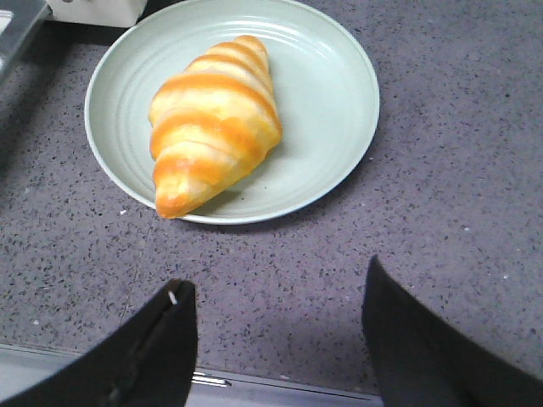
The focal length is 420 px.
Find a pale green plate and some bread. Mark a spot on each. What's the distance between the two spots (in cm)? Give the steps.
Pale green plate: at (323, 74), depth: about 31.9 cm
Bread: at (214, 118), depth: about 23.7 cm
Gap across the image: about 8.7 cm
Depth gap = 31.9 - 23.7 = 8.2 cm
Total distance = sqrt(gap across the image^2 + depth gap^2) = sqrt(8.7^2 + 8.2^2) = 12.0 cm
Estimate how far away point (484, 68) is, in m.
0.329
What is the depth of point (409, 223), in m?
0.269
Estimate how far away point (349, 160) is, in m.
0.265
